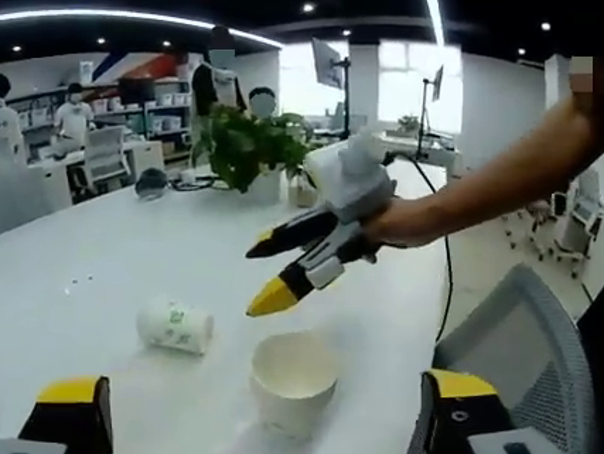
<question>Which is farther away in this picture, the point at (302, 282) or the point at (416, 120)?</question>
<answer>point at (416, 120)</answer>
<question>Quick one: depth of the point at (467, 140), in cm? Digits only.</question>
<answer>470</answer>
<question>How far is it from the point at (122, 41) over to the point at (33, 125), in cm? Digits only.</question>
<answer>250</answer>
